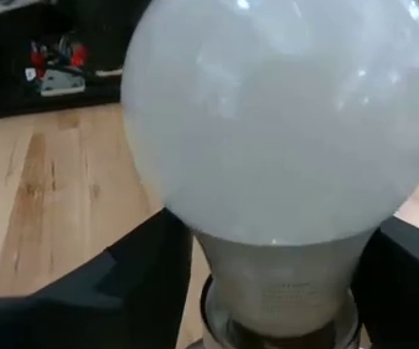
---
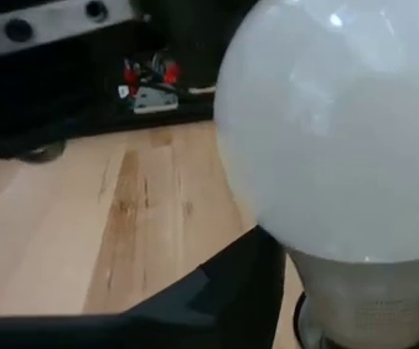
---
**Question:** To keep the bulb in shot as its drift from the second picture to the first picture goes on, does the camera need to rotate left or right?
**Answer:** left

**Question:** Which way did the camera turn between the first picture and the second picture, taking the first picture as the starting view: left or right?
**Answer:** left

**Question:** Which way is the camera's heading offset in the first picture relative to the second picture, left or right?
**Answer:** right

